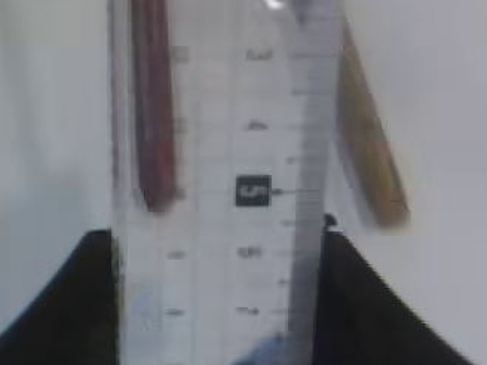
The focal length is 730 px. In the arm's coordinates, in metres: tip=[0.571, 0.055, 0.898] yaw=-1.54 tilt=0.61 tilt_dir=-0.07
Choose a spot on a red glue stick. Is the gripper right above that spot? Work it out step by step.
Red glue stick: pixel (149, 58)
Where the gripper would land: (215, 284)
Error right in the image ≈ -0.012 m
Error up in the image ≈ 0.031 m
Image right, in the arm's axes = (cos(yaw), sin(yaw)) = (cos(-1.54), sin(-1.54)) = (0.031, -1.000)
Image up, in the arm's axes = (-sin(yaw), cos(yaw)) = (1.000, 0.031)
Move = error right × image right + error up × image up = -0.012 × (0.031, -1.000) + 0.031 × (1.000, 0.031) = (0.031, 0.013) m
Goal = tip + move = (0.571, 0.055) + (0.031, 0.013) = (0.602, 0.068) m
Length of the move = √(0.031² + 0.013²) = 0.034 m
Lined up (within 0.02 m)? 0.034 ≥ 0.02, so no
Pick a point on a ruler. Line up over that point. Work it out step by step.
Ruler: pixel (230, 58)
Where the gripper would land: (215, 284)
Error right in the image ≈ 0.000 m
Error up in the image ≈ 0.031 m
Image right, in the arm's axes = (cos(yaw), sin(yaw)) = (cos(-1.54), sin(-1.54)) = (0.031, -1.000)
Image up, in the arm's axes = (-sin(yaw), cos(yaw)) = (1.000, 0.031)
Move = error right × image right + error up × image up = 0.000 × (0.031, -1.000) + 0.031 × (1.000, 0.031) = (0.031, 0.001) m
Goal = tip + move = (0.571, 0.055) + (0.031, 0.001) = (0.602, 0.056) m
Length of the move = √(0.031² + 0.001²) = 0.031 m
Lined up to begin with (within 0.02 m)? 0.031 ≥ 0.02, so no
